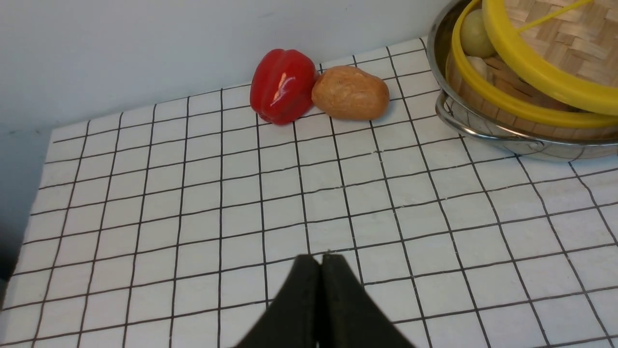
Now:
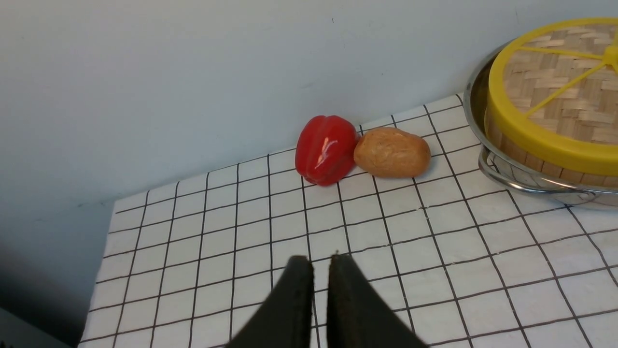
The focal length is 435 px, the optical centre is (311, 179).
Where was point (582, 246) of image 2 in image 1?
[526, 195]
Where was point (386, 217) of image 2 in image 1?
[341, 160]
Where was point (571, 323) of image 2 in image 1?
[509, 265]
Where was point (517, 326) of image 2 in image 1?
[459, 268]
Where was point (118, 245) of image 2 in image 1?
[55, 177]
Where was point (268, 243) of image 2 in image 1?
[219, 181]
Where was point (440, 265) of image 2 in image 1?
[390, 207]
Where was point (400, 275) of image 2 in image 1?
[351, 217]
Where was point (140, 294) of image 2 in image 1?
[80, 228]
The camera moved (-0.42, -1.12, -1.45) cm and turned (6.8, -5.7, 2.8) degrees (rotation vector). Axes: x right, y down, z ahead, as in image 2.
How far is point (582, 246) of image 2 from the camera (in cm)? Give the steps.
In image 1: (526, 195)
Lens distortion: small
Corrected for the turn = (526, 195) rotated by (-6.8, 5.7, -2.8) degrees = (587, 237)
Shift in y = 237 - 246 = -9 px, too small to triangulate
Estimated depth ~ 42.6 cm
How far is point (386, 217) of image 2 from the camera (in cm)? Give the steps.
In image 1: (341, 160)
Lens distortion: small
Corrected for the turn = (341, 160) rotated by (-6.8, 5.7, -2.8) degrees = (385, 209)
Shift in y = 209 - 217 = -8 px, too small to triangulate
Estimated depth ~ 50.9 cm
